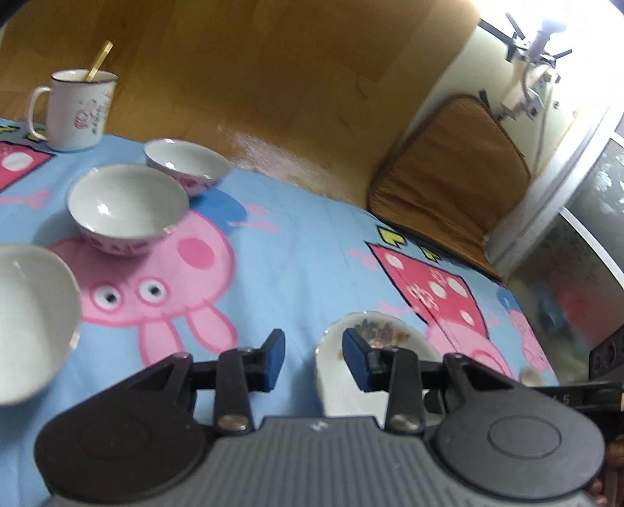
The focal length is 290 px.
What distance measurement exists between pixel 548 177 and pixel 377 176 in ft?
1.590

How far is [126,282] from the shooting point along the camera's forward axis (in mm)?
162

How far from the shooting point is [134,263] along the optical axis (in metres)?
0.176

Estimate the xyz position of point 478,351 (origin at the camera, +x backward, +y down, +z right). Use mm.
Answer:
(-309, 104, 196)

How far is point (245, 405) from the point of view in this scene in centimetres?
6.5

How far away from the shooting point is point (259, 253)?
25.2 centimetres

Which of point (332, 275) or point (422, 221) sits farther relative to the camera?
point (422, 221)

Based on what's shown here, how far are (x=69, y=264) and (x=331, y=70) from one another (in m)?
0.402

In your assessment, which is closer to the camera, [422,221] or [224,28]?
[224,28]

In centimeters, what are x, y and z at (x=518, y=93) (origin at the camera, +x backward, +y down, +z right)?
(-37.0, -32.3, 36.9)

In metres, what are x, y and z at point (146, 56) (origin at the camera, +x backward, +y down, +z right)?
(-0.271, -0.296, -0.242)

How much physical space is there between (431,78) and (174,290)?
47.3 centimetres

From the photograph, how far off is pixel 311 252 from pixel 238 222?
0.079 metres

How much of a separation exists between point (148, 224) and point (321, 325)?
155 millimetres

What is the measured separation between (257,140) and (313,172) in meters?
0.107

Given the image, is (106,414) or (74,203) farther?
(74,203)

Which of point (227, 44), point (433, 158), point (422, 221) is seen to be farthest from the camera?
point (422, 221)

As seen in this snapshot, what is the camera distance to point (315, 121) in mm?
411

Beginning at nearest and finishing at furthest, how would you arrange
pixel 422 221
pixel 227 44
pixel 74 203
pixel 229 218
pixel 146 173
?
pixel 74 203 → pixel 146 173 → pixel 229 218 → pixel 227 44 → pixel 422 221

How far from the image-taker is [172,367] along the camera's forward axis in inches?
3.21

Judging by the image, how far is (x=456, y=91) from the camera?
39.5 centimetres

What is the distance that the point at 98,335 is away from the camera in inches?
5.01

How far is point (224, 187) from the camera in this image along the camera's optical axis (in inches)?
12.06
